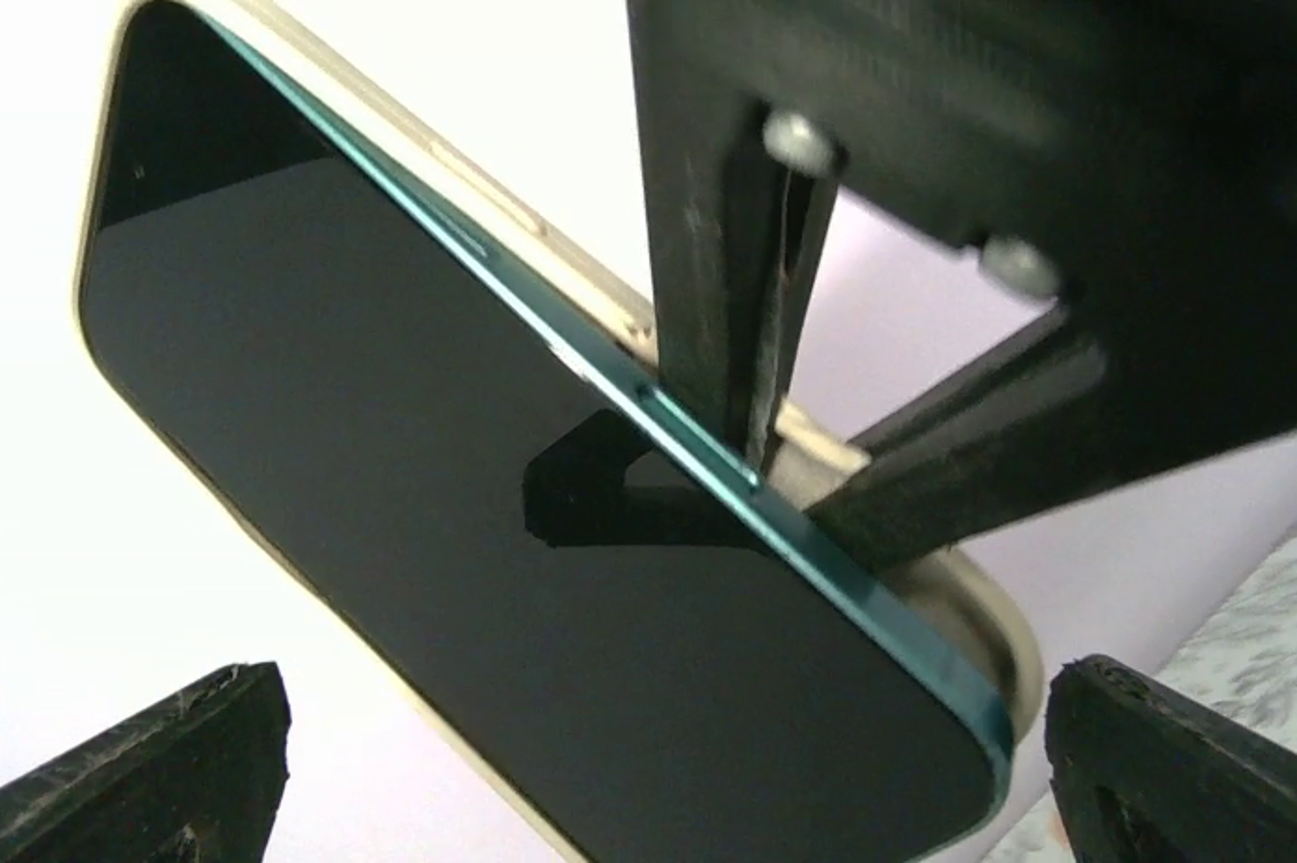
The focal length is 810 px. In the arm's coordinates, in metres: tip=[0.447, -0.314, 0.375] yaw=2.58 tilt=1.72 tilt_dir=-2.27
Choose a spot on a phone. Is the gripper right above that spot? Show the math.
Phone: at (696, 694)
Going straight down, the gripper lands at: (772, 808)
Error right in the picture ≈ 0.000 m
Error up in the picture ≈ 0.007 m
Picture right, in the arm's axes = (cos(yaw), sin(yaw)) = (cos(2.58), sin(2.58)) = (-0.846, 0.533)
Picture up, in the arm's axes = (-sin(yaw), cos(yaw)) = (-0.533, -0.846)
Move = error right · picture right + error up · picture up = 0.000 · (-0.846, 0.533) + 0.007 · (-0.533, -0.846) = (-0.004, -0.006) m
Target = tip + move = (0.447, -0.314) + (-0.004, -0.006) = (0.443, -0.320) m
Length of the move = √((-0.004)² + (-0.006)²) = 0.007 m
Lined up (within 0.02 m)? 0.007 < 0.02, so yes
